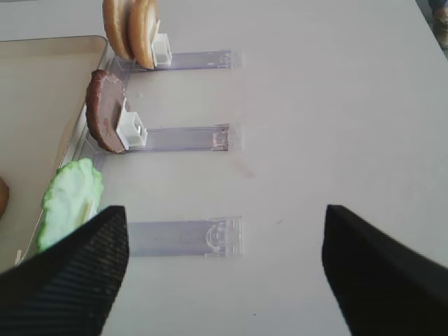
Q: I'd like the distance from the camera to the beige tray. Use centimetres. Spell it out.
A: fifty centimetres
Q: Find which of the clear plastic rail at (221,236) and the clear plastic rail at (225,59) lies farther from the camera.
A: the clear plastic rail at (225,59)
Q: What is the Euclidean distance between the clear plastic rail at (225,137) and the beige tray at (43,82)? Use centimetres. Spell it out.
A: twenty-nine centimetres
